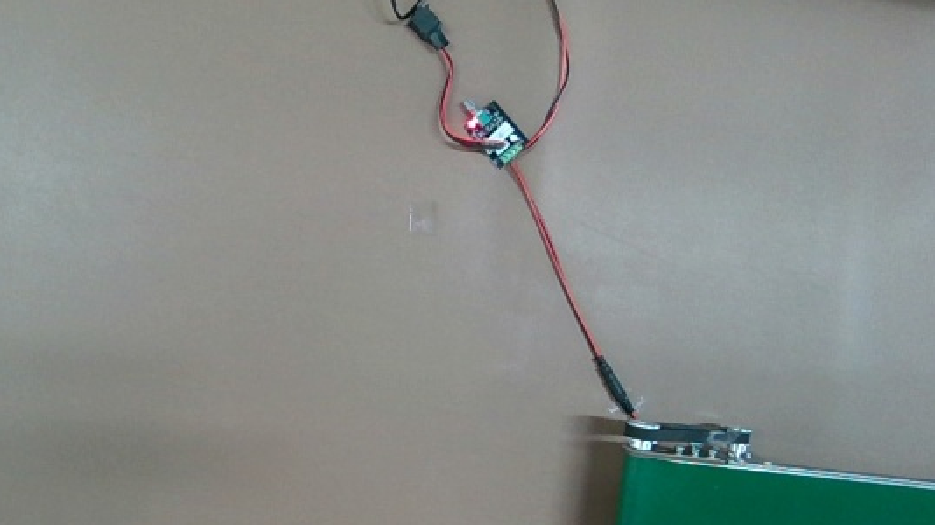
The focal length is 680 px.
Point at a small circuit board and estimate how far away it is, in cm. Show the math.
Pixel: (491, 126)
Endpoints: (468, 102), (515, 157)
Size in the image = √((515 - 468)² + (157 - 102)²) = 72 px
True size ≈ 6.3 cm
Distance = focal length × true size / size in the image = 680 × 6.3 / 72 = 59.5 cm
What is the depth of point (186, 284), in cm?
59.2
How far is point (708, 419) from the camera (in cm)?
62.5
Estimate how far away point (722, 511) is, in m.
0.560
